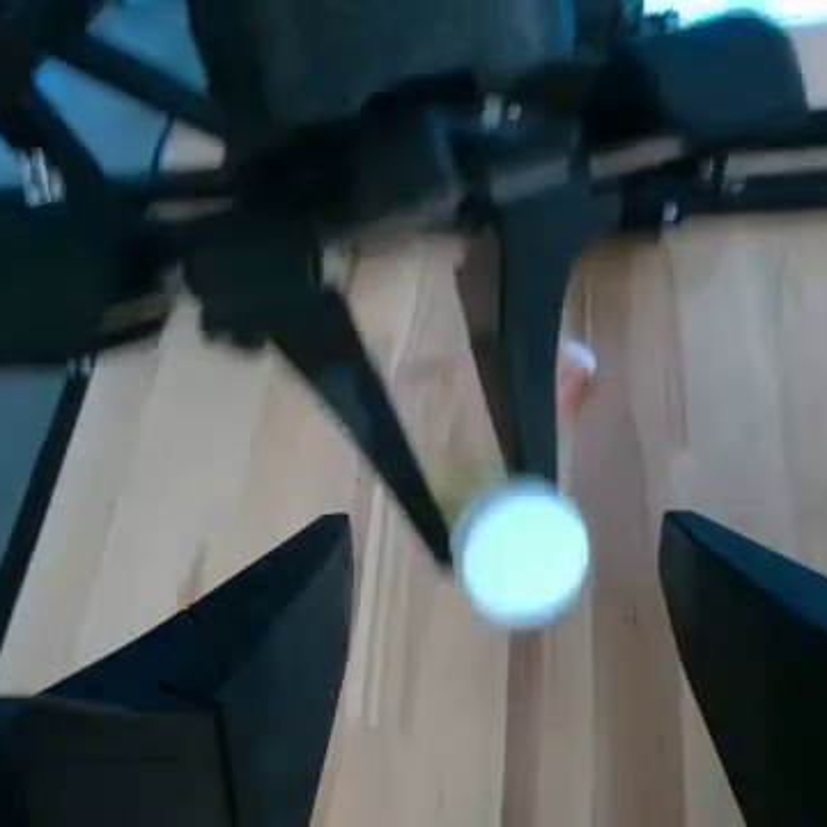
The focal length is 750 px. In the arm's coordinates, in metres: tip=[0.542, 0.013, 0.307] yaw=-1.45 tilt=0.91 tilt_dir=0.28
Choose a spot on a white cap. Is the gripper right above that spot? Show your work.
White cap: pixel (513, 520)
Going straight down, the gripper lands at: (588, 762)
Error right in the picture ~ -0.003 m
Error up in the picture ~ 0.015 m
Picture right, in the arm's axes = (cos(yaw), sin(yaw)) = (cos(-1.45), sin(-1.45)) = (0.121, -0.993)
Picture up, in the arm's axes = (-sin(yaw), cos(yaw)) = (0.993, 0.121)
Move = error right * picture right + error up * picture up = -0.003 * (0.121, -0.993) + 0.015 * (0.993, 0.121) = (0.015, 0.005) m
Goal = tip + move = (0.542, 0.013) + (0.015, 0.005) = (0.557, 0.018) m
Distance to move = sqrt(0.015**2 + 0.005**2) = 0.016 m
Lined up (within 0.02 m)? 0.016 < 0.02, so yes
